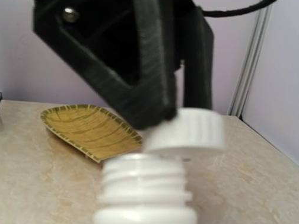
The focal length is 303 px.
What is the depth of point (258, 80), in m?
0.931
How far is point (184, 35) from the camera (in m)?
0.150
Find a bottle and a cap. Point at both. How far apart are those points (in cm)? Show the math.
Bottle: pixel (144, 203), depth ≈ 7.8 cm
Cap: pixel (186, 130), depth ≈ 9.3 cm
Offset across the image ≈ 2.2 cm
Depth offset = 9.3 − 7.8 = 1.5 cm
Total distance = √(offset across the image² + depth offset²) = √(2.2² + 1.5²) = 2.7 cm
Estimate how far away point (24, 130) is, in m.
0.612
